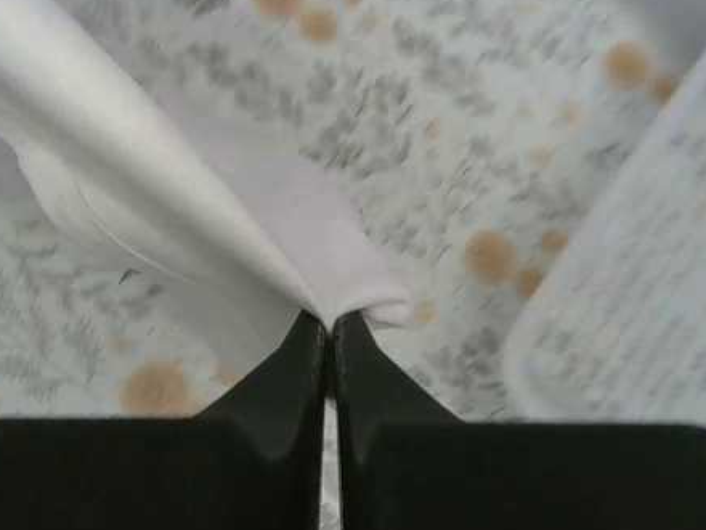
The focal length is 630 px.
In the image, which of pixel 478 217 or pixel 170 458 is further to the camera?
pixel 478 217

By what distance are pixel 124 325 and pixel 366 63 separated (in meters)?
0.269

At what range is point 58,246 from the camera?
0.446 meters

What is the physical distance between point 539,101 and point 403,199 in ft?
0.462

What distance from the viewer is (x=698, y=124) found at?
519mm

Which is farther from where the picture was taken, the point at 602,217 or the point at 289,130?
the point at 289,130

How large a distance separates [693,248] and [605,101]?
0.451ft

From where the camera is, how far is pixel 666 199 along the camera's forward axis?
1.674ft

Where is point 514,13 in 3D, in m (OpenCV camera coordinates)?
(0.133, -0.207, 0.509)

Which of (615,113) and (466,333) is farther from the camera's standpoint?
(615,113)

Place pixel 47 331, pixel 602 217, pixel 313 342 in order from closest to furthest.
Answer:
pixel 313 342, pixel 602 217, pixel 47 331

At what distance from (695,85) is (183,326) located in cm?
38.6

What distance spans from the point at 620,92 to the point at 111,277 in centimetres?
42.8

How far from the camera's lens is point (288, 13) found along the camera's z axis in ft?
1.581

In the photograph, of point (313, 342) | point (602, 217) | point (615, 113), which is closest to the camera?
point (313, 342)

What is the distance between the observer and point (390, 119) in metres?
0.487

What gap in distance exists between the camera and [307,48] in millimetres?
482

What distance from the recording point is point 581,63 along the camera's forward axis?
1.687ft

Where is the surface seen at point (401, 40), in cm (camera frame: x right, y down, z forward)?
(3.9, -17.9, 49.3)

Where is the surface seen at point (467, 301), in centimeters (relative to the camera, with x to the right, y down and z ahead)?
(8.7, 2.7, 48.5)

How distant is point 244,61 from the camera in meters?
0.474

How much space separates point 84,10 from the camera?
18.12 inches

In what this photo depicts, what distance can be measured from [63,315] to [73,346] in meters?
0.023
